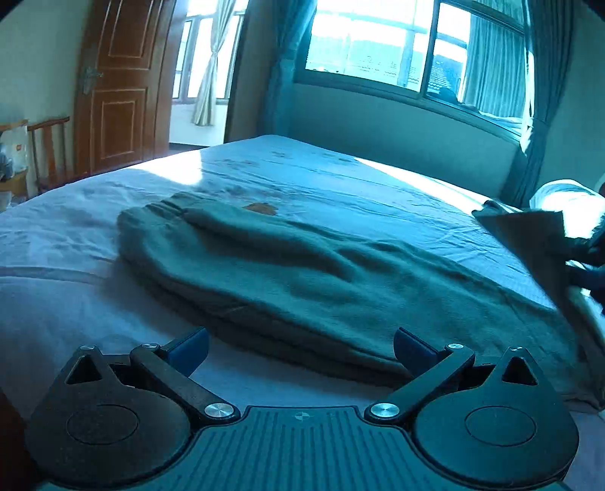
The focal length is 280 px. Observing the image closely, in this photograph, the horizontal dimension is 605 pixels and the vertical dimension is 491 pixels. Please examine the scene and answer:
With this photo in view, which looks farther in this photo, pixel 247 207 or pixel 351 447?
pixel 247 207

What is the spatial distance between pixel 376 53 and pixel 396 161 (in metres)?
0.813

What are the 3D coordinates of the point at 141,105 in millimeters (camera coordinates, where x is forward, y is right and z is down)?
(1675, -1237, -1212)

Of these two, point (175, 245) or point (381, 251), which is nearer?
point (175, 245)

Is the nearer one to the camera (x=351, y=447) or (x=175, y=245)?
(x=351, y=447)

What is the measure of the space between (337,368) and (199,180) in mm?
491

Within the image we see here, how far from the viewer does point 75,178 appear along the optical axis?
1.366m

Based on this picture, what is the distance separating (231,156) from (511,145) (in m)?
1.731

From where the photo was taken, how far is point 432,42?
4.102ft

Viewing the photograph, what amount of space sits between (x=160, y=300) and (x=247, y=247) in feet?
0.368

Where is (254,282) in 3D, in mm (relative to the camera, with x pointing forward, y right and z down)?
(257, -44, 18)

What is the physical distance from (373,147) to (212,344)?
1.653 metres

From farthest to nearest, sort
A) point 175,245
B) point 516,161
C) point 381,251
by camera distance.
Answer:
point 516,161 → point 381,251 → point 175,245

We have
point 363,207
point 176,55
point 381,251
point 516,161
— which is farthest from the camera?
point 176,55

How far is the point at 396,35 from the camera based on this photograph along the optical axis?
138.7cm

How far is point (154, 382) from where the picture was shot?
0.071 meters

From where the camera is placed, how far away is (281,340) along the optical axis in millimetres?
192

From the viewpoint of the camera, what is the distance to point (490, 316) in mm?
263

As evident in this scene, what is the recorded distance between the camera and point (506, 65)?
4.467 ft

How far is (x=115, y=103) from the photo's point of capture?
1439 mm

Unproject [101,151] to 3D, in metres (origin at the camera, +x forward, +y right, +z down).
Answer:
(1.505, -1.411, -0.777)

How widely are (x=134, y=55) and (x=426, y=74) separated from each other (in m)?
2.022

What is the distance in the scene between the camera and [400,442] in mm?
50
